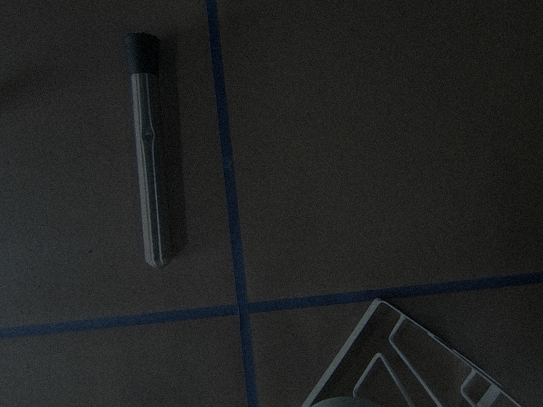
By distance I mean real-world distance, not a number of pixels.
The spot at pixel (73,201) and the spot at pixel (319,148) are 23.5cm apart.
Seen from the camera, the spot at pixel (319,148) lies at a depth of 36.3cm.
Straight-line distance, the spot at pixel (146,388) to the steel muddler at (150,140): 22.7cm.
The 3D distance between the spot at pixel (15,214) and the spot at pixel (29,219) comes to 1.6cm.
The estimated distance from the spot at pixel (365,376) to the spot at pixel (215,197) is 21.0cm.
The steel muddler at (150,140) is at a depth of 35.1cm.
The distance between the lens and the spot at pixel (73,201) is 36.8cm.
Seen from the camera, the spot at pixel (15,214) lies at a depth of 36.9cm.
